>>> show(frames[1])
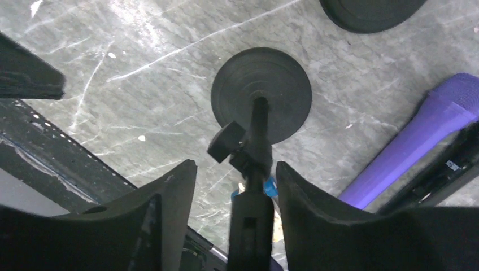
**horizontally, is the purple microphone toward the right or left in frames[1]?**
right

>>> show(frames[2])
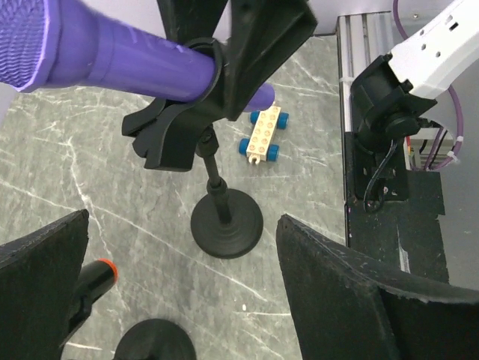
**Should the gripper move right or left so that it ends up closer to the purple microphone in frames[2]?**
left

